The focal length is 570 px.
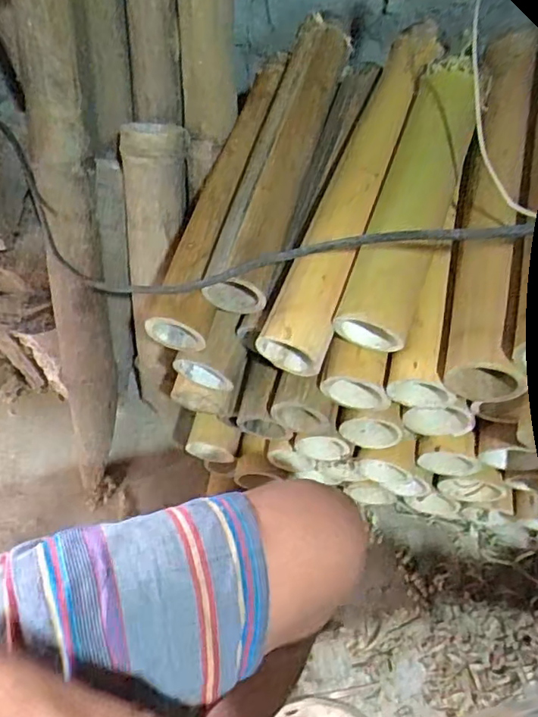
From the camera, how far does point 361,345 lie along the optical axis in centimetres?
57.1

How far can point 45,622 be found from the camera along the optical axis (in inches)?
14.74

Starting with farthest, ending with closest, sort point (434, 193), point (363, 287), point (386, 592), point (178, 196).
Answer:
1. point (386, 592)
2. point (178, 196)
3. point (434, 193)
4. point (363, 287)

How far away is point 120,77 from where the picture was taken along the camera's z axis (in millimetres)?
789

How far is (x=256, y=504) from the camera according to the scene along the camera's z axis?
0.457 metres

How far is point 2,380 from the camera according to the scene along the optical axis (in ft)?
3.109

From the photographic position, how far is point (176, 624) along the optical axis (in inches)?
15.66

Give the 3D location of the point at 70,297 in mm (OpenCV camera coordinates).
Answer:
(-272, -84, 780)

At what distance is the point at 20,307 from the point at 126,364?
18.7 cm

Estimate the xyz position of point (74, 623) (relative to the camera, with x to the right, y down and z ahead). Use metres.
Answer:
(-0.131, 0.178, 0.382)

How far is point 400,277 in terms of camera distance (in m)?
0.537

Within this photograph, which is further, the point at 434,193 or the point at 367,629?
the point at 367,629

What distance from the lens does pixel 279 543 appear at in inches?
17.31

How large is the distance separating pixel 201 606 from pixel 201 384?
0.316m

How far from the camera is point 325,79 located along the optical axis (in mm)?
723

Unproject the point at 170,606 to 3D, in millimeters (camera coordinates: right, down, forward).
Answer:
(-69, 174, 399)

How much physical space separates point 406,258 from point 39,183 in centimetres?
46.3

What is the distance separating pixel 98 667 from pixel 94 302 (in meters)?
0.514

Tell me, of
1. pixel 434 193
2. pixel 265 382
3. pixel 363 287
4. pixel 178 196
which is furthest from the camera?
pixel 178 196

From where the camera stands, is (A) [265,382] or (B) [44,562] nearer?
(B) [44,562]

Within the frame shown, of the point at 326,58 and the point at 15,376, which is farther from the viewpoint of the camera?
the point at 15,376

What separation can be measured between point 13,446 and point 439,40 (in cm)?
87.7

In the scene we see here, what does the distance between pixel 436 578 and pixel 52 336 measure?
676 mm
